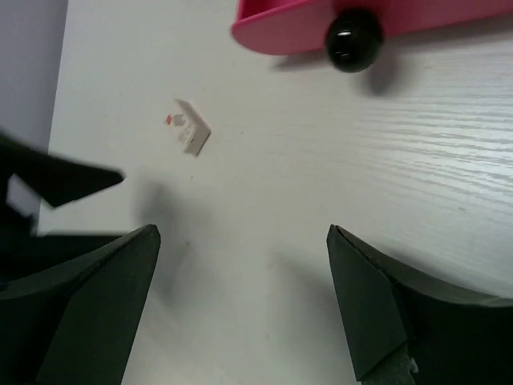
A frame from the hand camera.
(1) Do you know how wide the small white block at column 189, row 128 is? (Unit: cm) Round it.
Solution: 3
